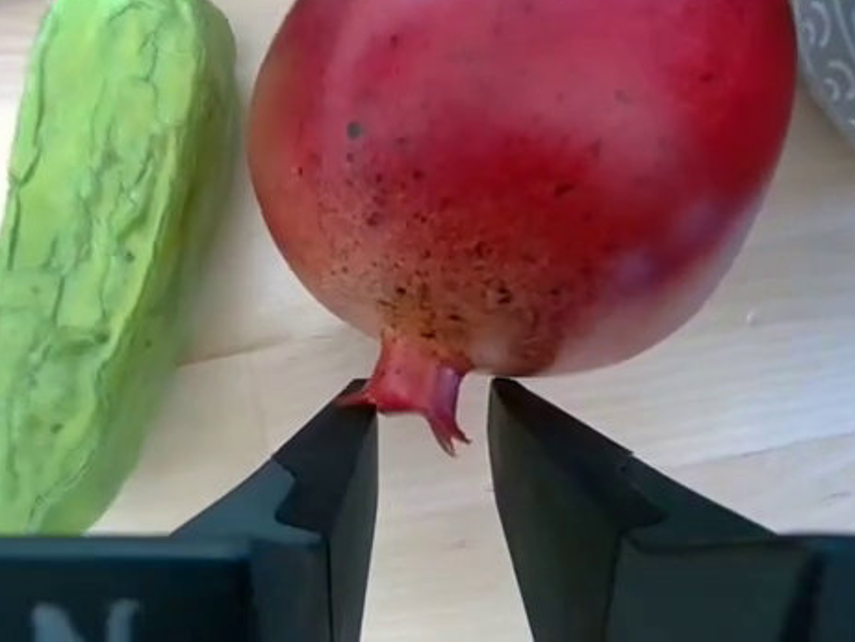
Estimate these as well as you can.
Q1. To line up the gripper with the wrinkled green gourd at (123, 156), which way, left or right, should the gripper be moved in the camera's view? Format: JSON
A1. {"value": "left"}

Q2. In a camera frame with z pointing forward, is the z-offset from the wrinkled green gourd to the red pomegranate positive or negative? Format: JSON
A2. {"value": "negative"}

Q3. Would a small leftward shift of the gripper, as seen by the wrist camera, take it away from or toward the wrinkled green gourd? Format: JSON
A3. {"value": "toward"}

Q4. With fake shallow focus locked on the nearest part of the scene, which of the wrinkled green gourd or the red pomegranate would look softer? Format: JSON
A4. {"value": "the wrinkled green gourd"}

